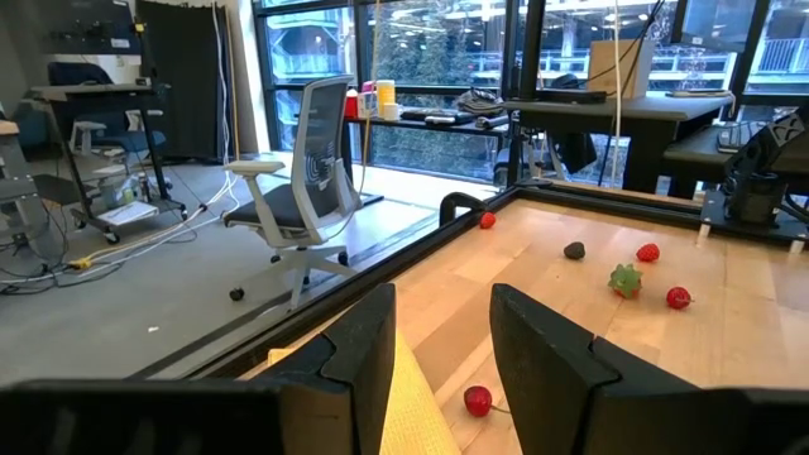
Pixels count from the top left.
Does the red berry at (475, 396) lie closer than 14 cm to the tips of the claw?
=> No
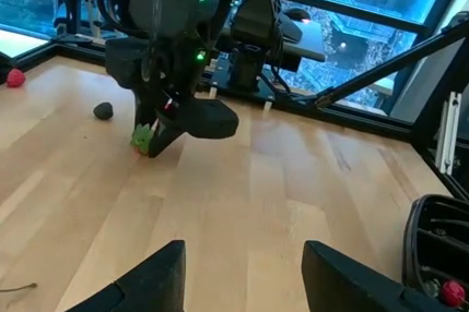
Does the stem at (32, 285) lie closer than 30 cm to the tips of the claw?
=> Yes
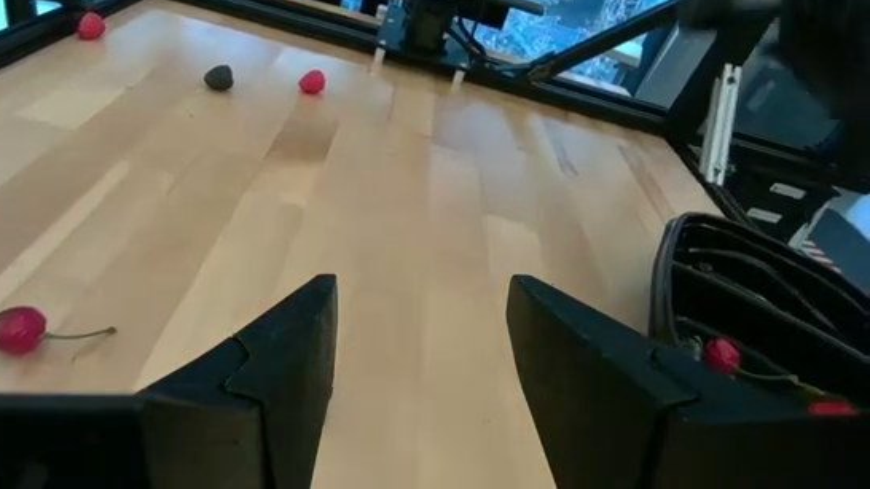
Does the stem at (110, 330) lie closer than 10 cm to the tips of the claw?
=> No
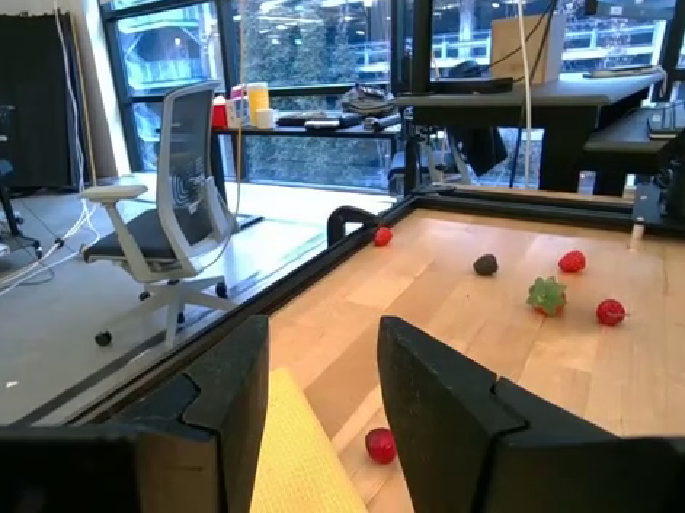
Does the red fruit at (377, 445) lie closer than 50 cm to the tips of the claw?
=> Yes
